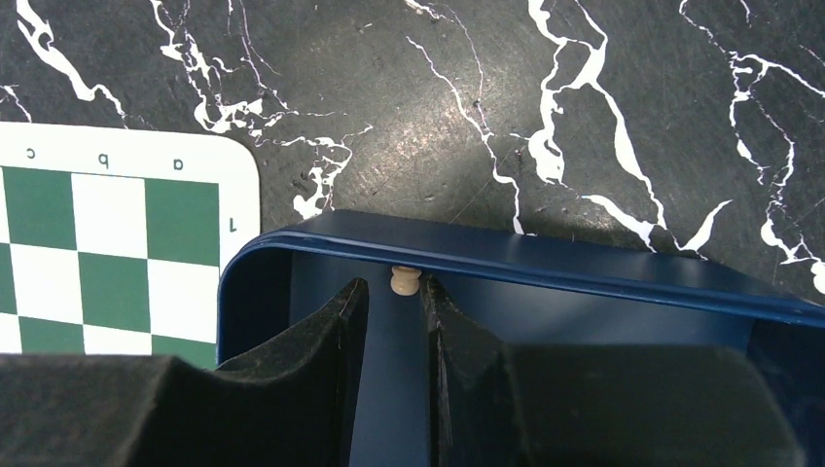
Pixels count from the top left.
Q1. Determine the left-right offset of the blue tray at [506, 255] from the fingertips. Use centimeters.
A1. Right 3.5 cm

